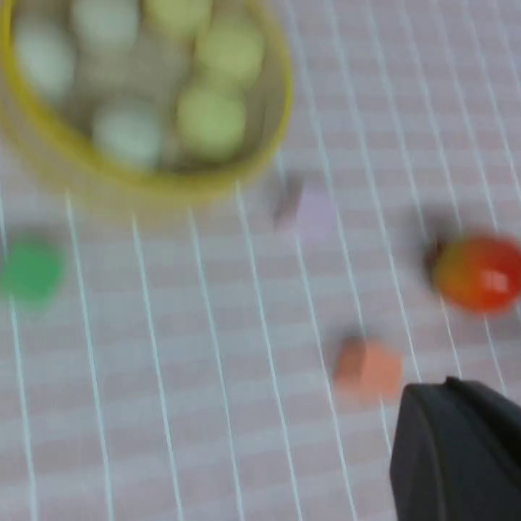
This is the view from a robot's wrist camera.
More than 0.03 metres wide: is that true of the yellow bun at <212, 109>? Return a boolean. true
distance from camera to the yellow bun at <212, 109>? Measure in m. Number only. 0.49
